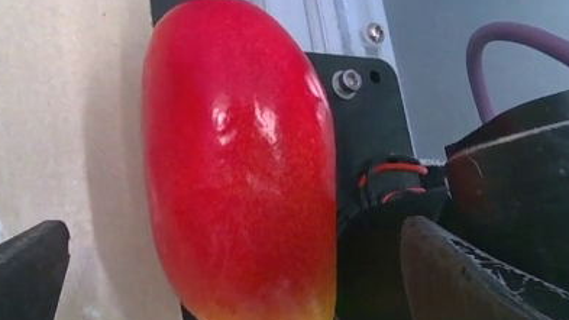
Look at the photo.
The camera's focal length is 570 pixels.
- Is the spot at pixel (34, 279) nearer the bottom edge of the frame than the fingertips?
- Yes.
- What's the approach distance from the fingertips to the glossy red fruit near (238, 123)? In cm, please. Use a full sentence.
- The along-axis distance from the fingertips to the glossy red fruit near (238, 123) works out to 2.9 cm.
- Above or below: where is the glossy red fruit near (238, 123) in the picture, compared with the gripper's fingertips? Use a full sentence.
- The glossy red fruit near (238, 123) appears above the gripper's fingertips in the picture.
